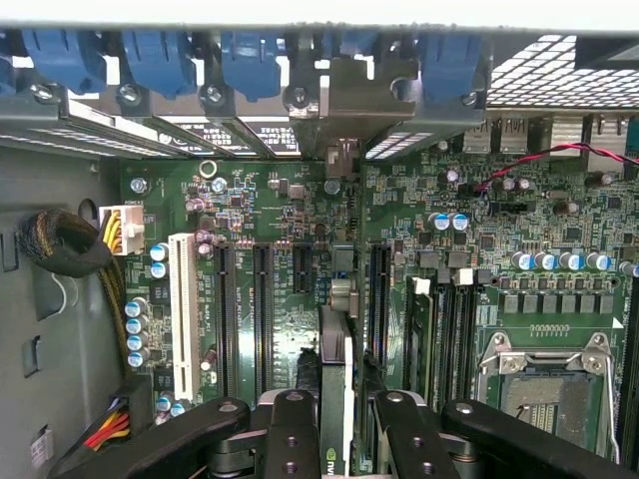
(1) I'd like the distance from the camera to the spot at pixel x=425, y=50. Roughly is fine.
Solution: Estimated at 8 cm.
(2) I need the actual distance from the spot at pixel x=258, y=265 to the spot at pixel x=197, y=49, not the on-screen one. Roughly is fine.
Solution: That's roughly 13 cm.
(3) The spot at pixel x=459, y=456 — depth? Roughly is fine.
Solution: Looks like 9 cm.
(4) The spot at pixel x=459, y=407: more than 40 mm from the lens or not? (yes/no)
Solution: Yes.
